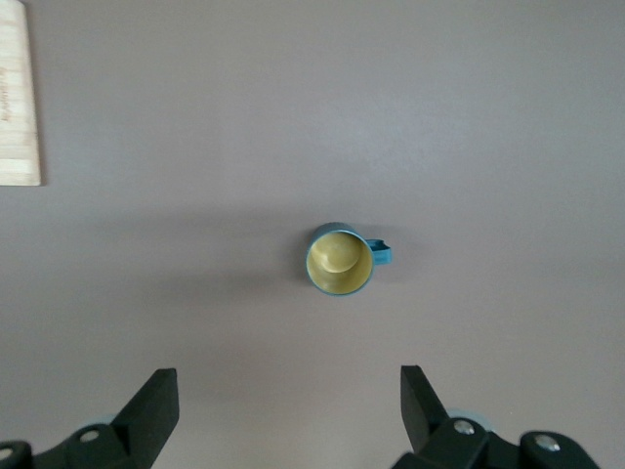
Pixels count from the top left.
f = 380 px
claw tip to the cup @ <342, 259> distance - 38.3 cm
